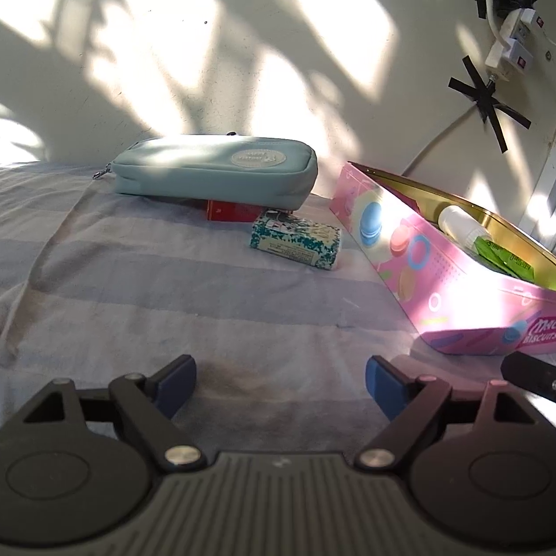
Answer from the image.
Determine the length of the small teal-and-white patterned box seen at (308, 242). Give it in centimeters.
Probably 7.4 cm.
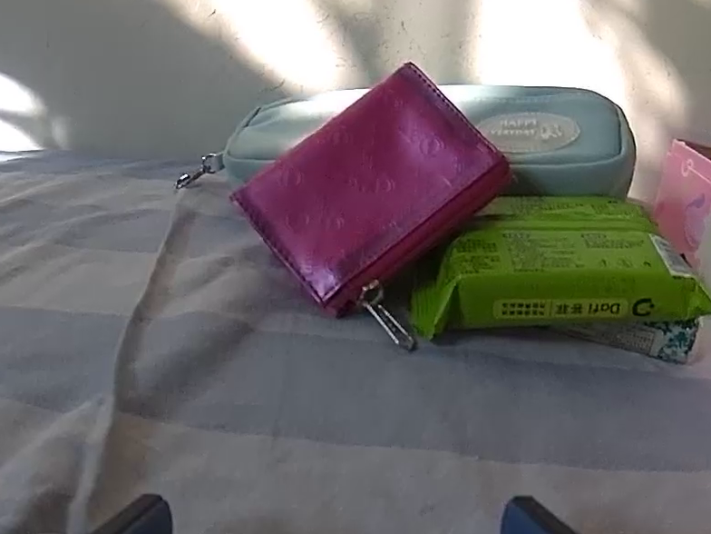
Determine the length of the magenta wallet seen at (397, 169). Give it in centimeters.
Probably 9.8 cm.
